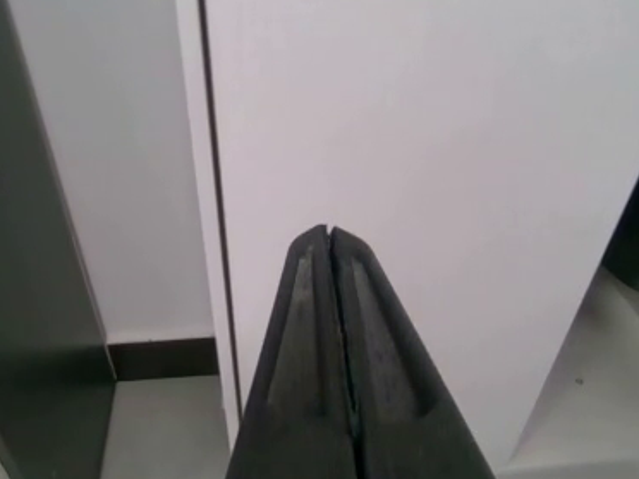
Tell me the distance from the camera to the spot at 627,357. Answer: Approximately 55.0 cm.
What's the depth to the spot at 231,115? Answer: Approximately 24.2 cm.
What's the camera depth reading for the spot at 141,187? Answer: Approximately 52.1 cm.
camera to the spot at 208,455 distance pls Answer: Approximately 58.5 cm.
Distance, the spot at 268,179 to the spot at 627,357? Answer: Approximately 45.4 cm.
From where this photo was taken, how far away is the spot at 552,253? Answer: Approximately 31.7 cm.
